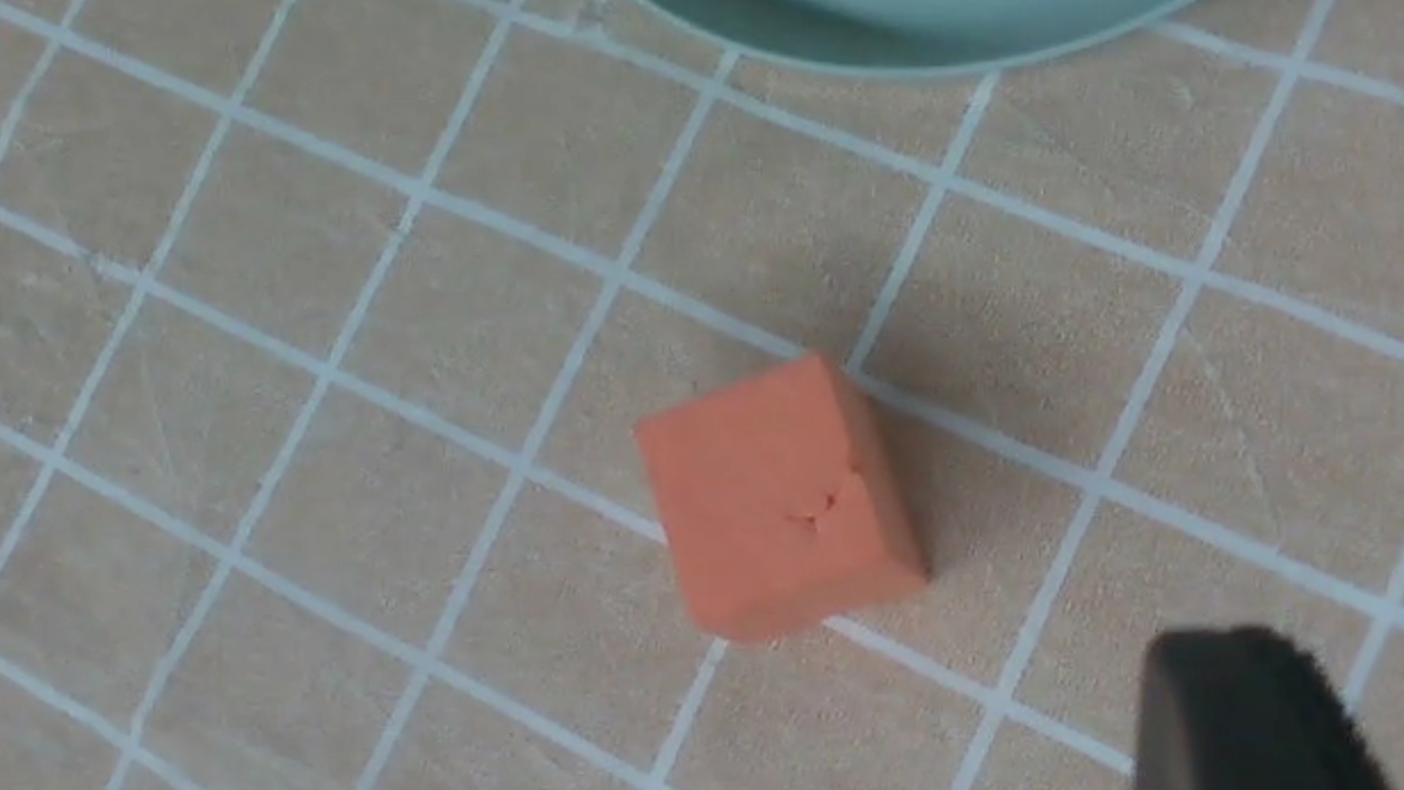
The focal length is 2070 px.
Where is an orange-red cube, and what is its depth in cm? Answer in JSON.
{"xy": [788, 526], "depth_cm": 32.8}
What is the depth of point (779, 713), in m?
0.355
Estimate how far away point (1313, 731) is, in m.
0.095
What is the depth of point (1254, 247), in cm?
34.8
